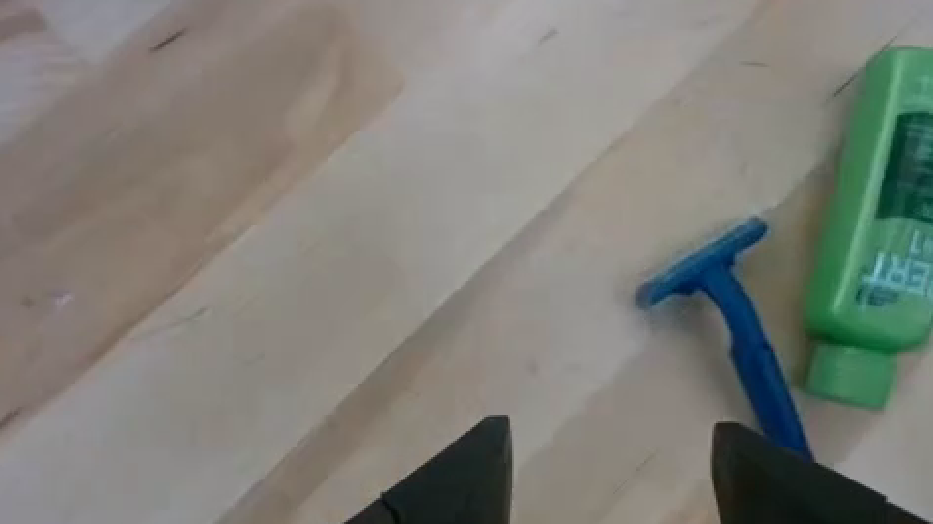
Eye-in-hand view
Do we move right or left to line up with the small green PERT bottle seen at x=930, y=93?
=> Right.
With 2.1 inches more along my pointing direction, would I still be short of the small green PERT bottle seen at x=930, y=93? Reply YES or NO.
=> YES.
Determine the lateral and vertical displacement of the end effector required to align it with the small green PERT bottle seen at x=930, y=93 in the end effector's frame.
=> Right by 3.6 inches; up by 2.3 inches.
